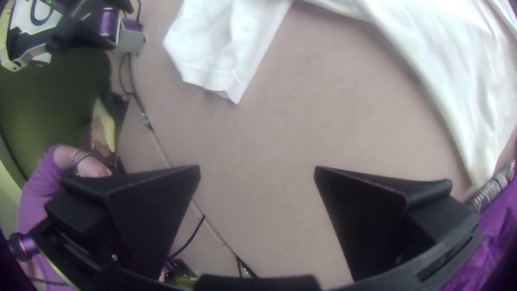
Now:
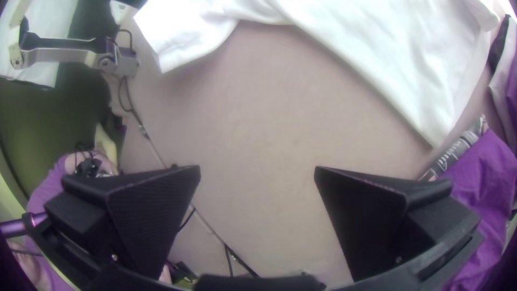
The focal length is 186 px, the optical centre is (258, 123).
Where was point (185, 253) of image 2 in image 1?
[185, 252]
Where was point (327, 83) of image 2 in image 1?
[401, 105]
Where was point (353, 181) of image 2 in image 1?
on the gripper
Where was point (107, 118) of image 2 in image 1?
[107, 93]
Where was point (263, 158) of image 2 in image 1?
[308, 181]
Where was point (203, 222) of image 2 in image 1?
[215, 233]
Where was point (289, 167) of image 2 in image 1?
hidden
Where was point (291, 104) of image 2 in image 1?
[356, 123]
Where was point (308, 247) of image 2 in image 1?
[335, 270]
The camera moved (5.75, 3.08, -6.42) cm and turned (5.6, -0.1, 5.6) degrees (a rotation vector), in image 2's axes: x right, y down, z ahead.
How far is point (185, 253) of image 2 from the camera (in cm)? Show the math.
Match in image 1: (185, 252)
Lens distortion: too large to triangulate
Depth by eye ≈ 40.3 cm
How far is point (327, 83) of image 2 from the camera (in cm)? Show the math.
Match in image 1: (401, 105)
Lens distortion: too large to triangulate
Depth by eye ≈ 20.9 cm
